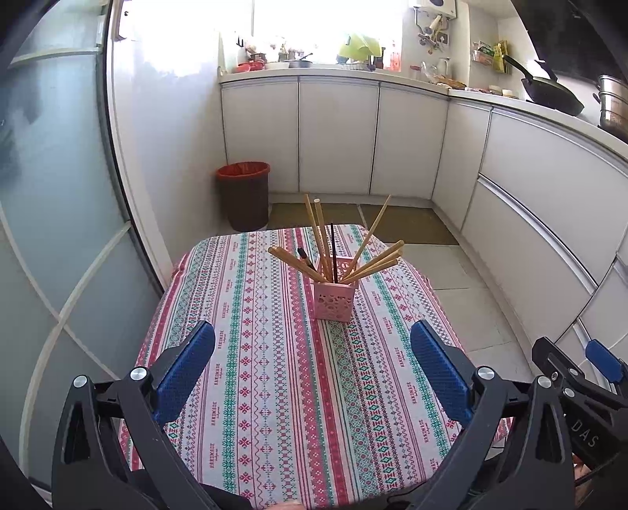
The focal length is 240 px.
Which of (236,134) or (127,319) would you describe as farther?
(236,134)

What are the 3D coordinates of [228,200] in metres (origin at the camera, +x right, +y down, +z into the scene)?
(-0.412, -0.265, 1.084)

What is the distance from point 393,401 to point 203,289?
0.450m

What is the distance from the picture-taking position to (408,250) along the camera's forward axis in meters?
1.081

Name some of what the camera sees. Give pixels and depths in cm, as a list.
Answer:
- table (275, 411): 30.8 cm

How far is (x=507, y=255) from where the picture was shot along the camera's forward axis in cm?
71.5

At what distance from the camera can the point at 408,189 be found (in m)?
1.339

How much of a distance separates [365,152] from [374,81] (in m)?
0.405

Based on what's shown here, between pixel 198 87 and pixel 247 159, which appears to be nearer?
pixel 198 87

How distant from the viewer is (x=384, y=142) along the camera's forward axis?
1.164m

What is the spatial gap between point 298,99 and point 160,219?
867 millimetres

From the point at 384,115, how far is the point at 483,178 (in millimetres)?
591

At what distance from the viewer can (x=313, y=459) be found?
0.248 m

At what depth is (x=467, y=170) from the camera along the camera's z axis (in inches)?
37.26

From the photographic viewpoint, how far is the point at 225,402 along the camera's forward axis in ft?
1.024

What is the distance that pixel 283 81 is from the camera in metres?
0.956

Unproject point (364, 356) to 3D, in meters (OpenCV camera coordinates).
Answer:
(0.086, 0.175, 0.389)
